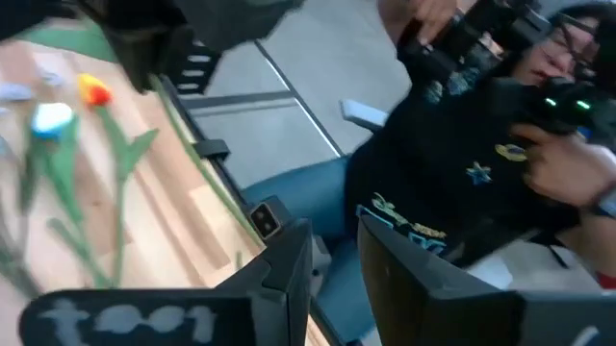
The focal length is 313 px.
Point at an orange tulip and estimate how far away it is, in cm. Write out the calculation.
Position in the image: (93, 90)
Endpoints: (80, 93), (105, 85)
Size in the image = √((105 − 80)² + (93 − 85)²) = 26 px
Real size ≈ 3.4 cm
Depth = focal length × real size ÷ size in the image = 313 × 3.4 ÷ 26 = 40.9 cm
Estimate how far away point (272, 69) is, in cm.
231.9
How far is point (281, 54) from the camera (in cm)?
252.2
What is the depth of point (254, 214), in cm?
42.5
